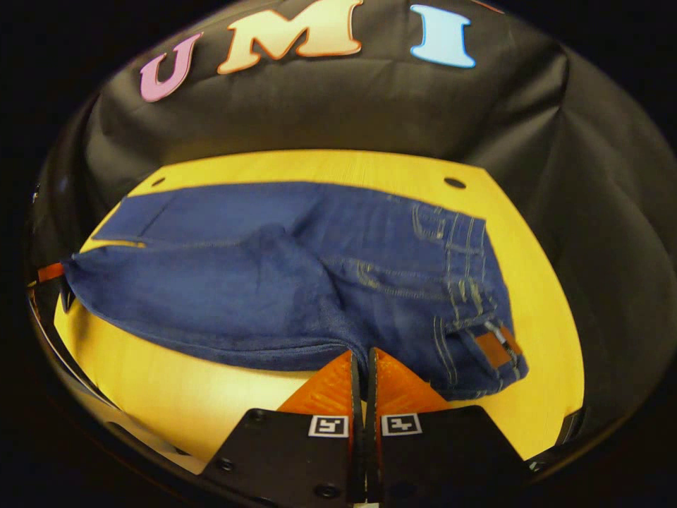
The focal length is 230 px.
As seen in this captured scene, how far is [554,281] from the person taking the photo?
0.772 ft

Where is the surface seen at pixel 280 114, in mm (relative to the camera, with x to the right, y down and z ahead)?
(-164, -413, 477)

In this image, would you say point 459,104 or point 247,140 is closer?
point 459,104

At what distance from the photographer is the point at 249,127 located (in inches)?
19.76

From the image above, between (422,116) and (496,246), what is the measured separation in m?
0.429

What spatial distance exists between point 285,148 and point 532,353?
70.3 cm

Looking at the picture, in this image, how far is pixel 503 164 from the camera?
19.86 inches

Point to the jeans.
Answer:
(278, 283)

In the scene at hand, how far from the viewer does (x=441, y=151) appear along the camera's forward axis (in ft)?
1.711

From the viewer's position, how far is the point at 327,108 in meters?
0.465

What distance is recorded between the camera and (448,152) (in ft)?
1.698

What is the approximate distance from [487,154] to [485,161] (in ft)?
0.082

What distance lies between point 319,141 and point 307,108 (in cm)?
11.5

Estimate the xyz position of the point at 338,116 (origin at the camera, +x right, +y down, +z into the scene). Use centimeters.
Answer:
(-1.2, -40.0, 48.3)

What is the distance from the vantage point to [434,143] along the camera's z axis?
50.9 centimetres

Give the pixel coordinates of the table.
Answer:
[180,402]

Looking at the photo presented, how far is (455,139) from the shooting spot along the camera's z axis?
487mm
